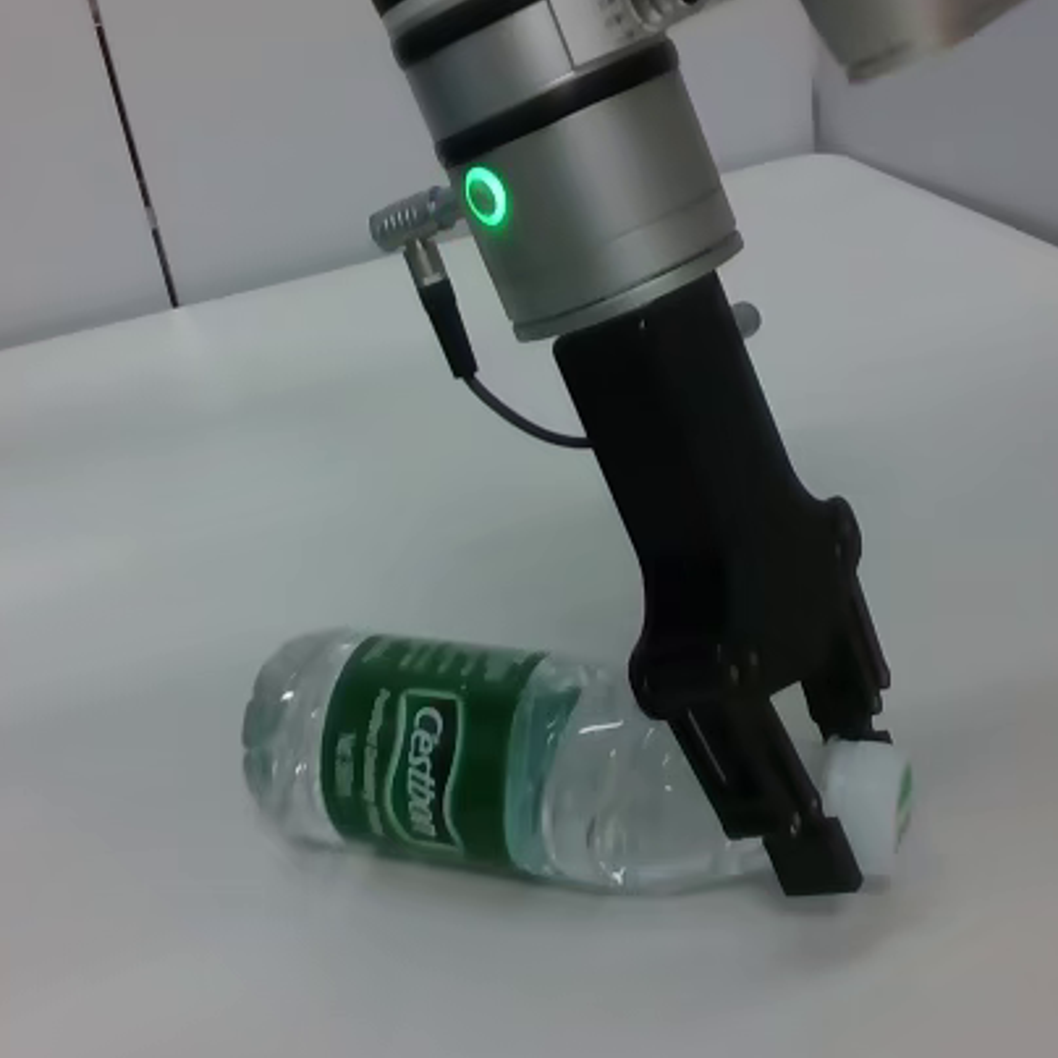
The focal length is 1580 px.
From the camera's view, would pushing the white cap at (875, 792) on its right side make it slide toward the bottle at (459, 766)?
Yes
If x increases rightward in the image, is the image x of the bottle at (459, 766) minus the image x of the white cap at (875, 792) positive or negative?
Negative
